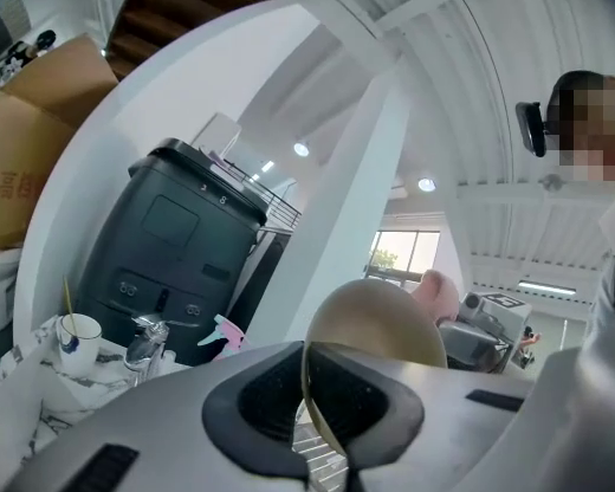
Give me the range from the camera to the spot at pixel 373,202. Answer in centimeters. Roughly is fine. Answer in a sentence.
From the viewpoint of this photo, the spot at pixel 373,202 is 65 centimetres away.
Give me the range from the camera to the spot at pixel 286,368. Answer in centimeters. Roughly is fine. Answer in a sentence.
From the viewpoint of this photo, the spot at pixel 286,368 is 8 centimetres away.
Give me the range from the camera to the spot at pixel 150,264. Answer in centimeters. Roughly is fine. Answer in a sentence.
From the viewpoint of this photo, the spot at pixel 150,264 is 45 centimetres away.
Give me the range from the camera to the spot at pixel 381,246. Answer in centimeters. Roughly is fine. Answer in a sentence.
From the viewpoint of this photo, the spot at pixel 381,246 is 582 centimetres away.
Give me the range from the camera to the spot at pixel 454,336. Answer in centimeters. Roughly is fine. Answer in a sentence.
From the viewpoint of this photo, the spot at pixel 454,336 is 12 centimetres away.
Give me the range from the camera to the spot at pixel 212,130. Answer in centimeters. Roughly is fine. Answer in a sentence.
From the viewpoint of this photo, the spot at pixel 212,130 is 139 centimetres away.
